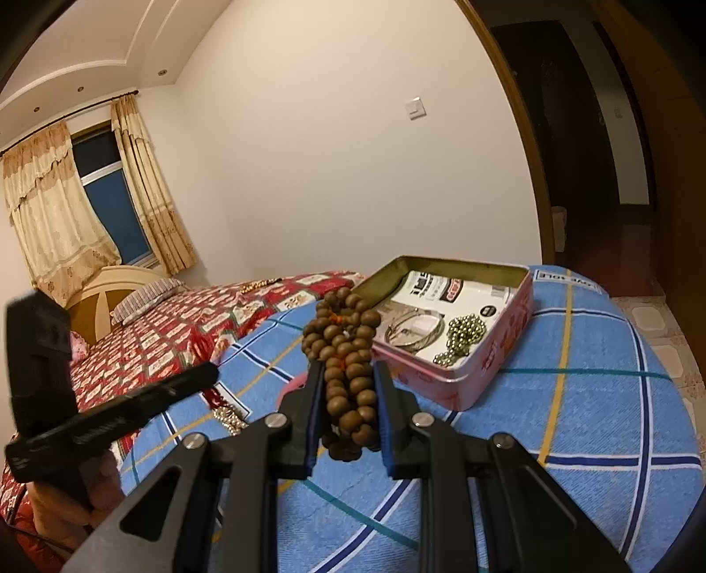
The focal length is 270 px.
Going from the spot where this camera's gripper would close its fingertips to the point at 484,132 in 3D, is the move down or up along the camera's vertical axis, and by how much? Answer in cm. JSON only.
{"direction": "up", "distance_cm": 77.6}

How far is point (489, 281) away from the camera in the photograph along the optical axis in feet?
0.918

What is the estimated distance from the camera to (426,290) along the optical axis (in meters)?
0.351

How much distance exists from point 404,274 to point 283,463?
0.352 meters

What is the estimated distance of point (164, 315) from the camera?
1103 millimetres

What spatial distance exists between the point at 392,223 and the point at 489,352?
1332 millimetres

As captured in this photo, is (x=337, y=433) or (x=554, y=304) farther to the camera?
(x=554, y=304)

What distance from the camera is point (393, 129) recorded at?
1123mm

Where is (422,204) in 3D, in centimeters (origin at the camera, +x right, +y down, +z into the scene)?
(39.4, -48.6, 126.6)

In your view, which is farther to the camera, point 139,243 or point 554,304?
point 139,243

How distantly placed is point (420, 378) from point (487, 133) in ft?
3.932

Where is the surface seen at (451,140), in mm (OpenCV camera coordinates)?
(489, -732, 1008)

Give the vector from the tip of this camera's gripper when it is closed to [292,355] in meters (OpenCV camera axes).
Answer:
(-0.070, 0.036, 0.219)

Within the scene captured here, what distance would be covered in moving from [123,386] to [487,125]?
155.7 cm

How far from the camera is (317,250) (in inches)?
72.52

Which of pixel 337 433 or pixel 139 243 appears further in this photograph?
pixel 139 243

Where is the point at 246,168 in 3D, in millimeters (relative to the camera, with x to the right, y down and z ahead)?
(-744, -1006, 1776)

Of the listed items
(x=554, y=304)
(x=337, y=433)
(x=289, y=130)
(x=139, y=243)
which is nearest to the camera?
(x=337, y=433)

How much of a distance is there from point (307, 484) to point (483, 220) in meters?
1.296

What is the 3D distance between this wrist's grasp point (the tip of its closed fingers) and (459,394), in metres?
0.100

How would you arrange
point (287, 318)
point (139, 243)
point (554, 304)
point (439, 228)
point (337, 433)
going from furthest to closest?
1. point (139, 243)
2. point (439, 228)
3. point (287, 318)
4. point (554, 304)
5. point (337, 433)

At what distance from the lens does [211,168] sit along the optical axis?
2.001 metres

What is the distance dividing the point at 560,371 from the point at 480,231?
1190 millimetres

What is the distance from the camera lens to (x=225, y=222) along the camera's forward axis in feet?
7.502

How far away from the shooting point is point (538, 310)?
229 millimetres

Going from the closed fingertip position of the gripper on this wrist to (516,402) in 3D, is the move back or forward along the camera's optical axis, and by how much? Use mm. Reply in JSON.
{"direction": "forward", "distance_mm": 34}

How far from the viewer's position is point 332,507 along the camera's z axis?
0.477 ft
